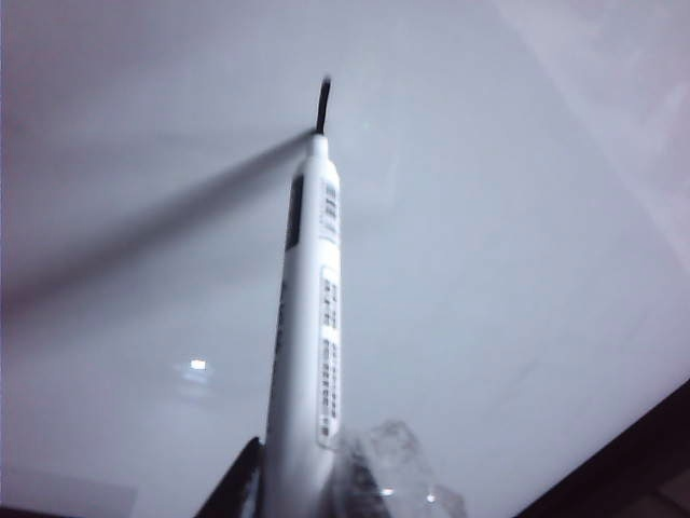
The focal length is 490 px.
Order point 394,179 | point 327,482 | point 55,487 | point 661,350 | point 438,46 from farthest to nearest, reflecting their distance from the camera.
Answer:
point 55,487, point 661,350, point 394,179, point 438,46, point 327,482

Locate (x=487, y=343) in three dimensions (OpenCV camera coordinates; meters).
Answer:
(0.066, 0.041, 0.236)

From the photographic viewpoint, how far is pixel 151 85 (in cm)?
16.1

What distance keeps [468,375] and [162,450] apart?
22.4 centimetres

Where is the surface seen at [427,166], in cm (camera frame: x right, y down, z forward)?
(2.7, -3.2, 17.4)

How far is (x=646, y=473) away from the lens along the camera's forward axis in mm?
282

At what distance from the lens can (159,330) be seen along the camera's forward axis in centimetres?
24.9

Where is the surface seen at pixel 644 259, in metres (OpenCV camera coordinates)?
(0.116, 0.001, 0.195)

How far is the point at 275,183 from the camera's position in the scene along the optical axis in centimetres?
18.3

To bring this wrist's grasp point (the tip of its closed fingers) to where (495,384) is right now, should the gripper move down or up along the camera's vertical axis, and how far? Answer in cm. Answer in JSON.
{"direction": "down", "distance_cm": 3.0}

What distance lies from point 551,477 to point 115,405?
0.930 ft

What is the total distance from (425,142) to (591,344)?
13.4 cm

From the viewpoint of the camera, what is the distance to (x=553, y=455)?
0.305 meters

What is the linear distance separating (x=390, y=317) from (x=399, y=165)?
8.1 cm

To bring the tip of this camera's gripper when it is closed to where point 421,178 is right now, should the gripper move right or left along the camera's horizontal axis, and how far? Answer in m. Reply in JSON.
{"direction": "right", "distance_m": 0.034}

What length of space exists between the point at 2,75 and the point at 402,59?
0.132m

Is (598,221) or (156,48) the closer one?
(156,48)

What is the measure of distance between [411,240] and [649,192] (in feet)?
0.282

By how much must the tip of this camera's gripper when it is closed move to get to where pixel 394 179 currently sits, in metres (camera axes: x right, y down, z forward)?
(0.025, -0.065, 0.082)

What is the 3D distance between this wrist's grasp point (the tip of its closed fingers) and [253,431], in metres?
0.235

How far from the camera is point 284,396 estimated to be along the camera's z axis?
0.090 m

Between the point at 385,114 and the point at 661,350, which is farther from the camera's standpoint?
the point at 661,350

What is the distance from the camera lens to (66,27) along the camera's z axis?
0.151 metres

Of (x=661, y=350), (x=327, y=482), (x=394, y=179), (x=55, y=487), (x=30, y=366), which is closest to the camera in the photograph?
(x=327, y=482)

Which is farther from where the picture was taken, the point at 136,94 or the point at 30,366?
the point at 30,366

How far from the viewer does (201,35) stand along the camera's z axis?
0.492 feet

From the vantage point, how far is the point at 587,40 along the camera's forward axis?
0.143 m
